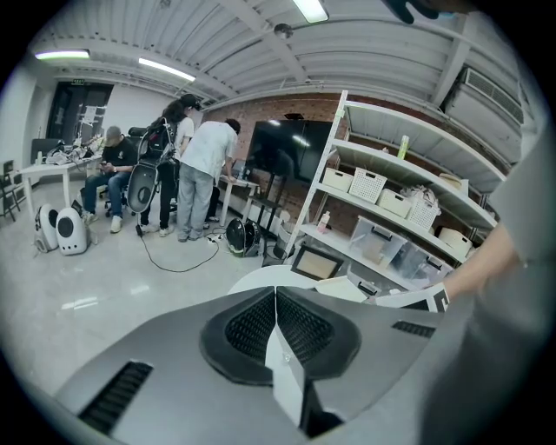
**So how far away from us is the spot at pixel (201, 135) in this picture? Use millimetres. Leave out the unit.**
1085

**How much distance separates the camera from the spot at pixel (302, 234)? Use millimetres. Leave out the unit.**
1425

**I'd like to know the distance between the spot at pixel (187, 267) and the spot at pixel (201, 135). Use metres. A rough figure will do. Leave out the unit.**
1.33

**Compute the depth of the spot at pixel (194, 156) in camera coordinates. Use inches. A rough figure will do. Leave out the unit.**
43

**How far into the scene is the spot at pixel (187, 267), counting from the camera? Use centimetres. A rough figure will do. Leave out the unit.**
107

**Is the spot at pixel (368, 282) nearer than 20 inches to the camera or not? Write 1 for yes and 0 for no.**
0

